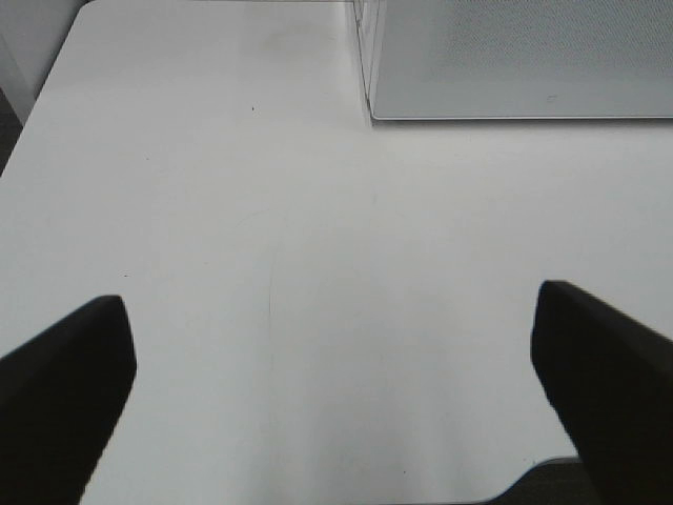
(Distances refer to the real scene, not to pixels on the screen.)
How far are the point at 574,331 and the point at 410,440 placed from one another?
264 mm

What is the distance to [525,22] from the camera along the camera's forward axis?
1.486 ft

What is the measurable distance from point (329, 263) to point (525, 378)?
170 mm

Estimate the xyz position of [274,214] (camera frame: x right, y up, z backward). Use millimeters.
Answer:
(-53, 14, -462)

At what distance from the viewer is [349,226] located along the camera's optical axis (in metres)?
0.456

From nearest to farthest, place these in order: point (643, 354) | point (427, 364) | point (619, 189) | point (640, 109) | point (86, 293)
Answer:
1. point (643, 354)
2. point (427, 364)
3. point (86, 293)
4. point (619, 189)
5. point (640, 109)

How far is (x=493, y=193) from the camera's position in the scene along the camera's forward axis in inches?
19.08

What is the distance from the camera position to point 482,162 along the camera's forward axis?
510 mm

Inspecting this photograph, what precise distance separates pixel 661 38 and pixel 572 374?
484mm

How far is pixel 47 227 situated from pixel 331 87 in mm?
317

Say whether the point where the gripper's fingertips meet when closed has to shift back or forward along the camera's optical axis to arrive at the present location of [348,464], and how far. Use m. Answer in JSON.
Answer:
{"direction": "forward", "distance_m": 0.210}

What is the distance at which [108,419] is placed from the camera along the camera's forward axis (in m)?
0.110

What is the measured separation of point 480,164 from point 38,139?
434 mm

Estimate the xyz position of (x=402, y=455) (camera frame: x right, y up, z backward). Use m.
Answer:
(0.043, -0.145, -0.336)

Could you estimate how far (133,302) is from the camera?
0.402 metres

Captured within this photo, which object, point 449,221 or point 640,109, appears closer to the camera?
point 449,221

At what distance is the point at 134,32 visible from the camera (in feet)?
2.095

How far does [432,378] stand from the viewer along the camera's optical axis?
0.369 meters

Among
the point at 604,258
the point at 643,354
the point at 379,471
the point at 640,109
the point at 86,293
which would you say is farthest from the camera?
the point at 640,109

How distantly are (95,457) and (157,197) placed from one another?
1.279ft

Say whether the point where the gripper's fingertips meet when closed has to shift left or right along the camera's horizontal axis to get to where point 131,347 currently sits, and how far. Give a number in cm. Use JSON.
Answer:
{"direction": "left", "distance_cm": 4.6}

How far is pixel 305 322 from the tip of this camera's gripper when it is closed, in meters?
0.278

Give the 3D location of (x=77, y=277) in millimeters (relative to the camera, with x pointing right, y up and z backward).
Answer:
(-204, -38, -416)

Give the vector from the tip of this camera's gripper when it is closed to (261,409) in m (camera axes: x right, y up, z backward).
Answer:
(-0.049, -0.090, -0.231)

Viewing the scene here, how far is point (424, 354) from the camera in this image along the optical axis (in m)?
0.380

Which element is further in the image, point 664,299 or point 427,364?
point 664,299

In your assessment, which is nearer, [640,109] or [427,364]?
[427,364]
